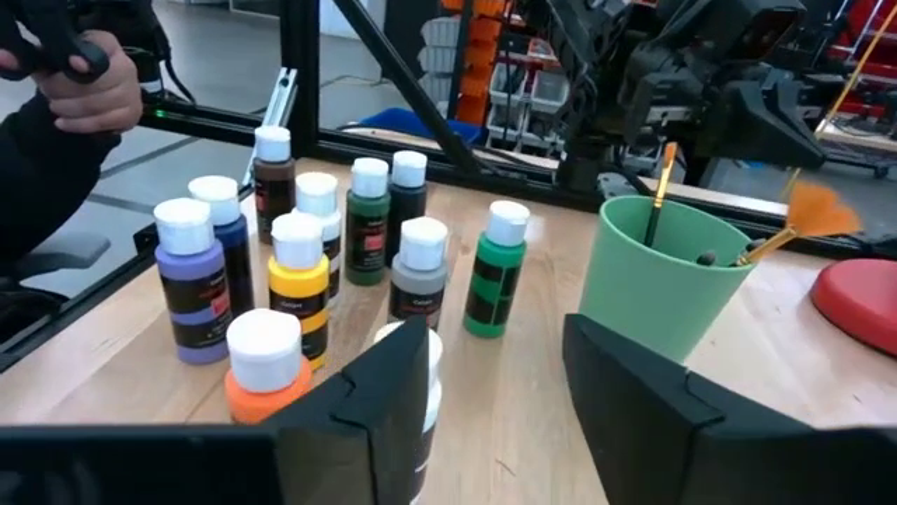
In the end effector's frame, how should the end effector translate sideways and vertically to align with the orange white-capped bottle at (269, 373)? 7.9 cm to the left, then 4.6 cm down
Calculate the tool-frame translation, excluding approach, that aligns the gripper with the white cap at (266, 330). 8.1 cm to the left, then 3.2 cm down
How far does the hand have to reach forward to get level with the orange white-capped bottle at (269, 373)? ~4.8 cm
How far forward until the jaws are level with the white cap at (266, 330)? ~5.6 cm
